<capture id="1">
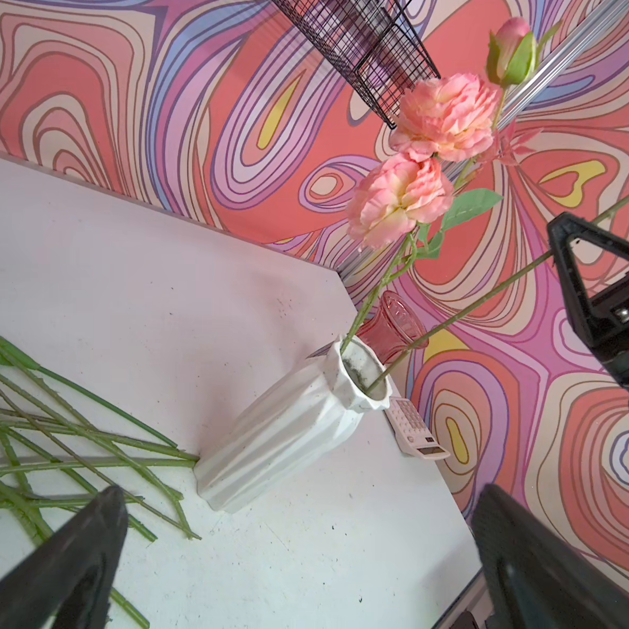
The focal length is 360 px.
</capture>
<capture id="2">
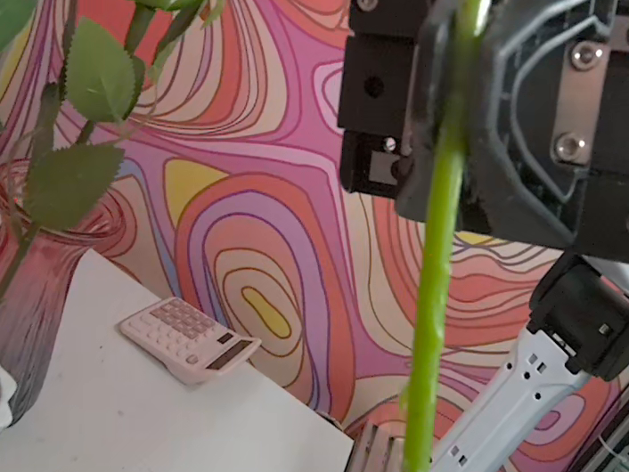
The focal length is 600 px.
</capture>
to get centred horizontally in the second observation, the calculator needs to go right.
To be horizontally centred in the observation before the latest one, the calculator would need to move left.
